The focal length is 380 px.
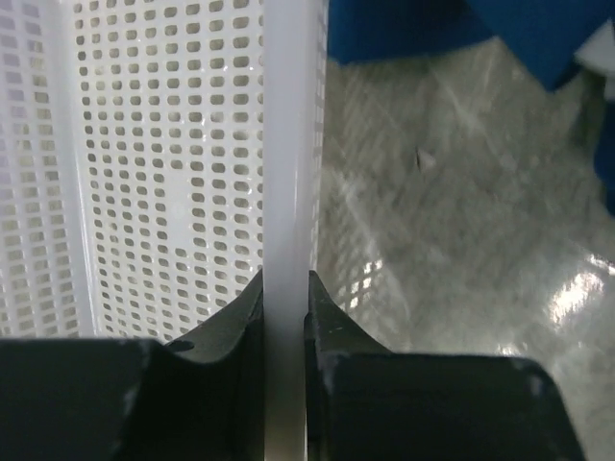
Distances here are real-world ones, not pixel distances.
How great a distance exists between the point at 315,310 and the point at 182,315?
6.77 inches

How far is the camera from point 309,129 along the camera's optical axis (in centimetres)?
10.0

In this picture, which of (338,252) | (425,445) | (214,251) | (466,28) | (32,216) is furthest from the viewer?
(32,216)

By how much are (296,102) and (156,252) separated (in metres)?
0.19

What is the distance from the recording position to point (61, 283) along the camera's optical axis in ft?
0.89

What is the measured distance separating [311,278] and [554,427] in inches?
4.03

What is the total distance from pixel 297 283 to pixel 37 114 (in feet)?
0.81

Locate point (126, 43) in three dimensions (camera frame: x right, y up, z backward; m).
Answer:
(-0.111, 0.117, -0.230)

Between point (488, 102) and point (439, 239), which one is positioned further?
point (439, 239)

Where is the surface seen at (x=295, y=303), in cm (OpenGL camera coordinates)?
(-0.3, -1.9, -10.1)

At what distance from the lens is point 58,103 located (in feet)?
0.84

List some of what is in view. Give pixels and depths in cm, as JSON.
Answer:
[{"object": "t-shirt", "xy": [404, 25], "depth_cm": 17.0}]

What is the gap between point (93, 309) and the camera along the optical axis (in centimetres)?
28.3

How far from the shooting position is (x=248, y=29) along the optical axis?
0.641ft

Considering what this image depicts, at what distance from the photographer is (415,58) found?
174mm

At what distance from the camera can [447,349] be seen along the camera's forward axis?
194 millimetres

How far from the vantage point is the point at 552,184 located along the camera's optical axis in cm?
16.1

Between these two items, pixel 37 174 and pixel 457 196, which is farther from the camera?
pixel 37 174
